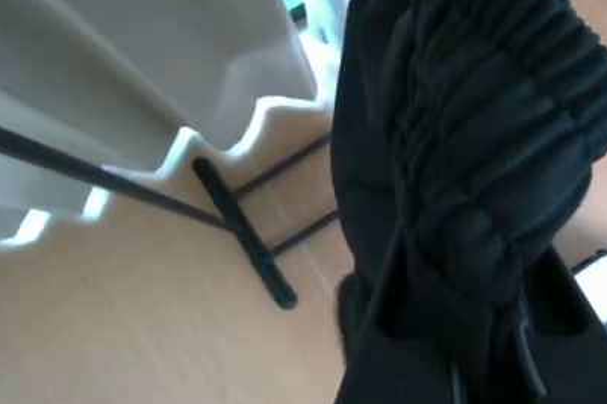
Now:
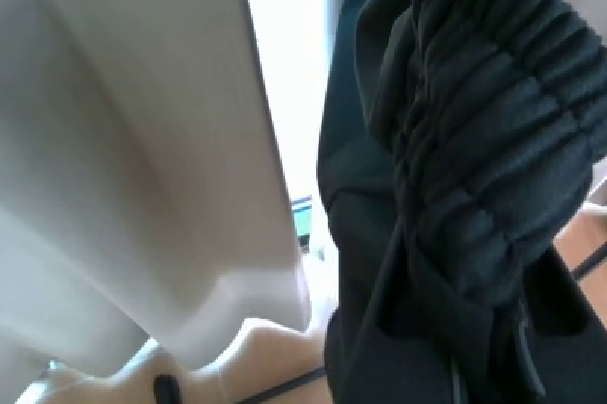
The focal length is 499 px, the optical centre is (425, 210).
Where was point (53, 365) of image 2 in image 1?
[106, 168]
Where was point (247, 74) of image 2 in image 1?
out of view
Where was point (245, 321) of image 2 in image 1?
[259, 101]
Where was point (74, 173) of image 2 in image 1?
out of view
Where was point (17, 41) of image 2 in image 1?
out of view
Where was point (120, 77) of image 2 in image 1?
out of view
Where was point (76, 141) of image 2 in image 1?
out of view
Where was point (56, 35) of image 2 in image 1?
out of view
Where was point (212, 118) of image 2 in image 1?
out of view
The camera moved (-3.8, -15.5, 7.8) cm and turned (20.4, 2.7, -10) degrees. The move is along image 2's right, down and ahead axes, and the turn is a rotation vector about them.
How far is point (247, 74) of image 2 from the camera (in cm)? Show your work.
Same point in image 1: out of view, so can't triangulate
Depth ≈ 44.6 cm
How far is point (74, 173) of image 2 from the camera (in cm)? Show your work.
Same point in image 1: out of view, so can't triangulate
Depth ≈ 46.0 cm
